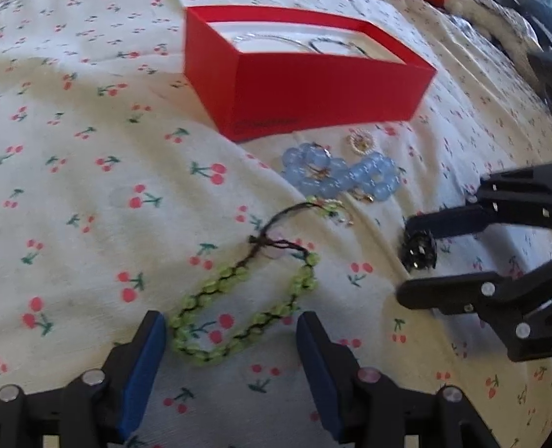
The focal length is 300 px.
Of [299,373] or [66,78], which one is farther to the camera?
[66,78]

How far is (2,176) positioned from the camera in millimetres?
119

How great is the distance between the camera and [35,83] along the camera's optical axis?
153mm

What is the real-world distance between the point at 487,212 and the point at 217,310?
0.521ft

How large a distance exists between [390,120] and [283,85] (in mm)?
119

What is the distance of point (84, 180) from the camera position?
0.129m

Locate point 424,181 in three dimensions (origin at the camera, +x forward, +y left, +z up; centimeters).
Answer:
(19.8, -10.8, 3.2)

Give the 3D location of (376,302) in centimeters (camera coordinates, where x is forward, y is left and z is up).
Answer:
(13.8, -5.0, -3.7)

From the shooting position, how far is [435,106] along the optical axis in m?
0.277

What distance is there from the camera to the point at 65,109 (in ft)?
0.489

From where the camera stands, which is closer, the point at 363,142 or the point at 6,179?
the point at 6,179

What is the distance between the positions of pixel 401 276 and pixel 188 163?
127 millimetres

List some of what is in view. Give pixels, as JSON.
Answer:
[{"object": "green bead bracelet", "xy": [243, 308]}]

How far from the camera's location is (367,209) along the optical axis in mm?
170

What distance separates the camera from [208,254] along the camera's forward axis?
12.7 cm

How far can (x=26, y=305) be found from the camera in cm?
9.2

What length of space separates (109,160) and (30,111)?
0.302 feet

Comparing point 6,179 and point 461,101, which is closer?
point 6,179
